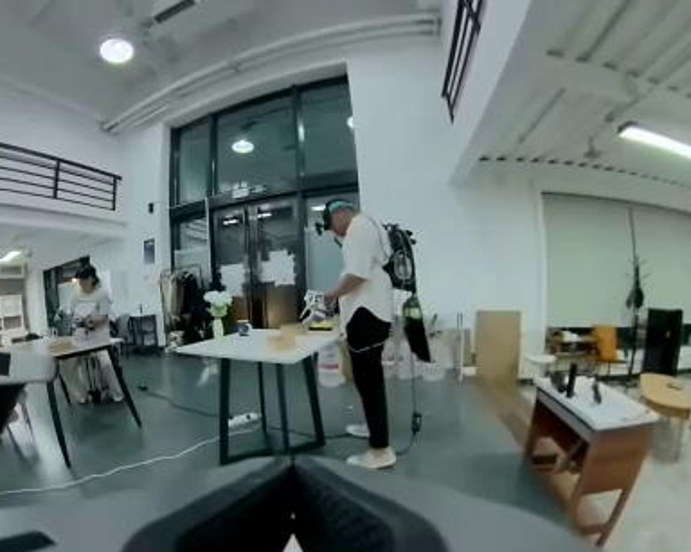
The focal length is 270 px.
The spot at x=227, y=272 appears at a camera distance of 420.0 cm.
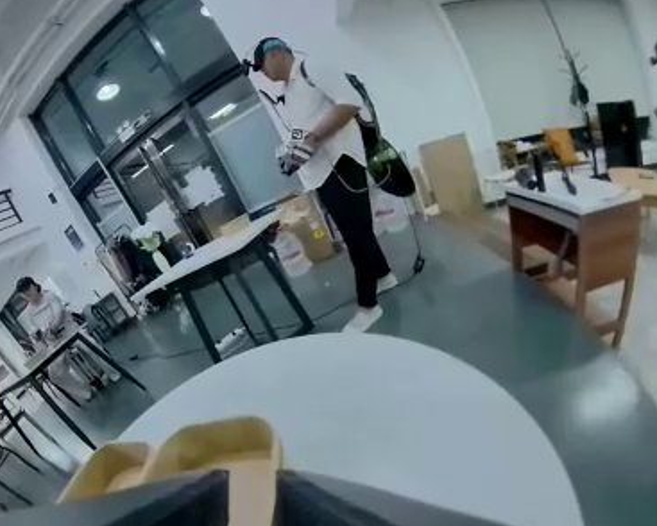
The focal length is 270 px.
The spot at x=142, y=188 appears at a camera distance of 355.7 cm.
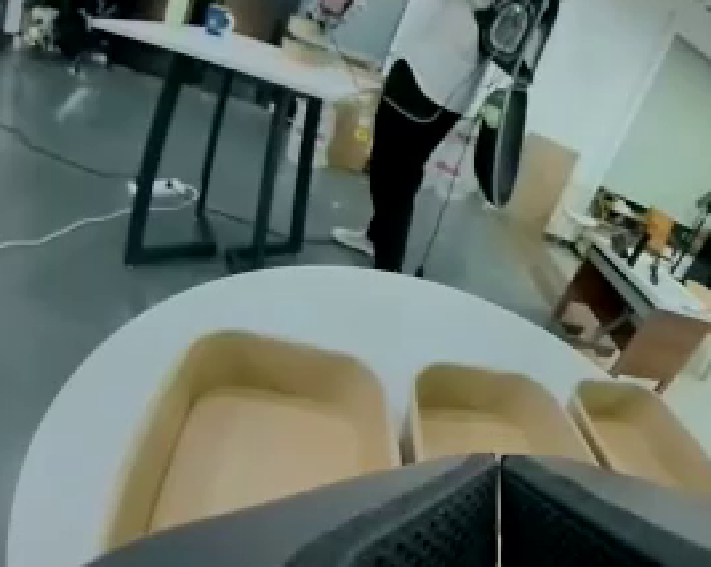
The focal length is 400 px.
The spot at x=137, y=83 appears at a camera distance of 314.8 cm.
